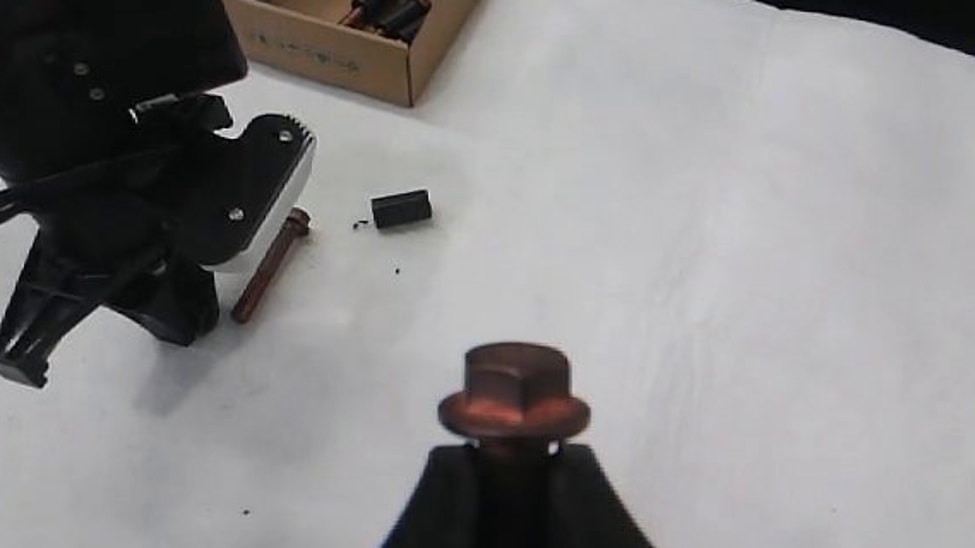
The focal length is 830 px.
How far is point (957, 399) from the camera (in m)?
0.454
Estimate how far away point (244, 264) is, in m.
0.333
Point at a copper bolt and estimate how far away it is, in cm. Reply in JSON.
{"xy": [295, 233], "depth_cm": 49.7}
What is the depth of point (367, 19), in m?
0.591
